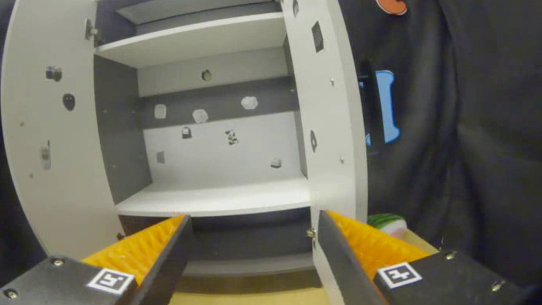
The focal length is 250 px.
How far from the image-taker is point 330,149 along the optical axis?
325 mm

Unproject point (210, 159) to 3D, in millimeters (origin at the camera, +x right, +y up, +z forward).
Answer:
(-189, -26, 759)

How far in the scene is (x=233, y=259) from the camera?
73.9 cm

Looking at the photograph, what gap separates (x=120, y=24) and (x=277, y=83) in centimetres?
52.9

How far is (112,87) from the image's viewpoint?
53.7 cm

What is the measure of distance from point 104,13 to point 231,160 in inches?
24.54

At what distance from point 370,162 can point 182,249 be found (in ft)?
2.990

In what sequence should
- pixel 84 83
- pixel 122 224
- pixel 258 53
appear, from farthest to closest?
pixel 258 53 > pixel 122 224 > pixel 84 83

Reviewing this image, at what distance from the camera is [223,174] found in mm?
773

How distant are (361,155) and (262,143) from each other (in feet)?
1.739

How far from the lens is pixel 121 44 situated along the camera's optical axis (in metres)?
0.446

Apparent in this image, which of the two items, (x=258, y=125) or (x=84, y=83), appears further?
(x=258, y=125)

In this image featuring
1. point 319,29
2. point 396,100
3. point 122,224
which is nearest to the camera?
point 319,29

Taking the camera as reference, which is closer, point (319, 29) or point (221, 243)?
point (319, 29)

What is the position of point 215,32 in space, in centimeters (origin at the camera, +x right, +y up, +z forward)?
(-12.4, 30.8, 49.0)

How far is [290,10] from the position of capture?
14.74 inches

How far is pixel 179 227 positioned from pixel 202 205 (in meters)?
0.457

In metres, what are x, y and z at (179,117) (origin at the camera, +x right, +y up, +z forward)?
(-0.285, 0.119, 0.724)

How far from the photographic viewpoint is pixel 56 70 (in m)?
0.314

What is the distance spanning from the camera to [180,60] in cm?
68.4

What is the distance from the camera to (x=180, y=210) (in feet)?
1.744

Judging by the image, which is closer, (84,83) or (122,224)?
(84,83)

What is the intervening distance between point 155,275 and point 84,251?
1.503 ft
